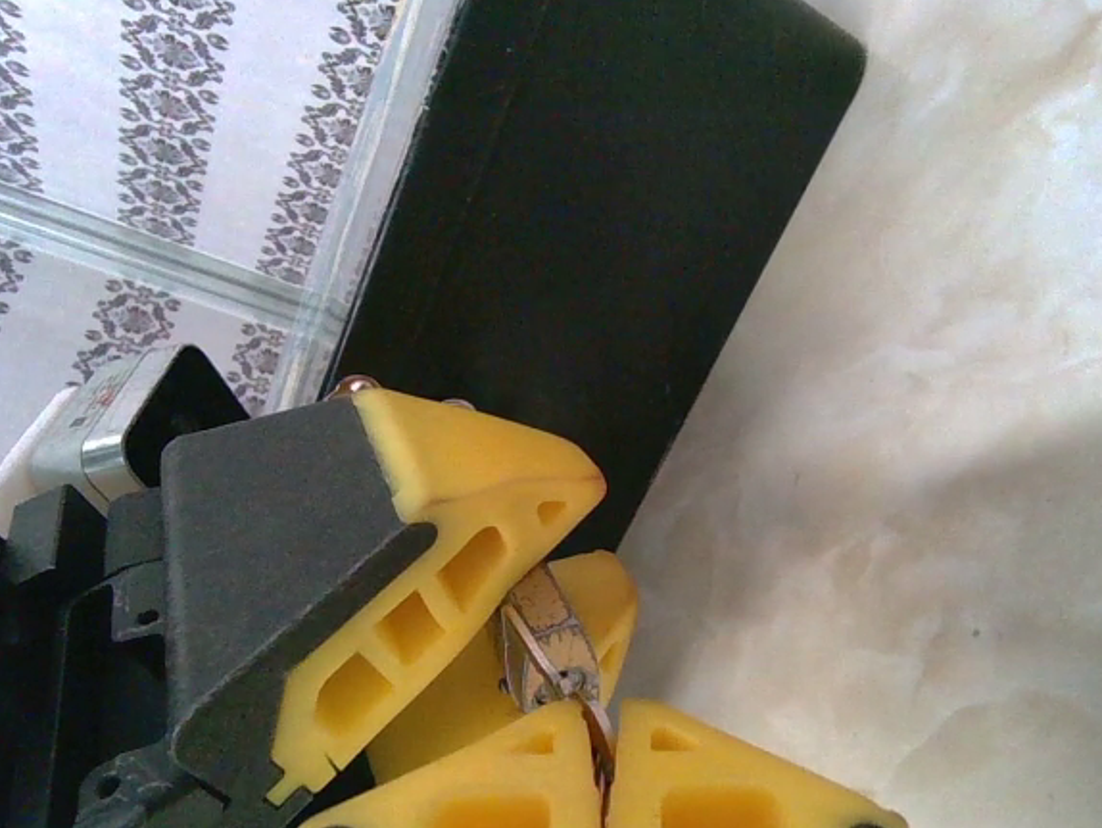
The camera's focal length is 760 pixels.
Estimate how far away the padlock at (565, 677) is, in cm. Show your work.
Real size: about 1.5 cm
Endpoints: (506, 690), (598, 670)
Size in the image = sqrt((598 - 506)^2 + (690 - 670)^2) = 94 px
Depth = focal length * real size / size in the image = 760 * 1.5 / 94 = 12.1 cm
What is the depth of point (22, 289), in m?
0.729
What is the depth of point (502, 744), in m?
0.079
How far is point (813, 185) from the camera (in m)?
0.173
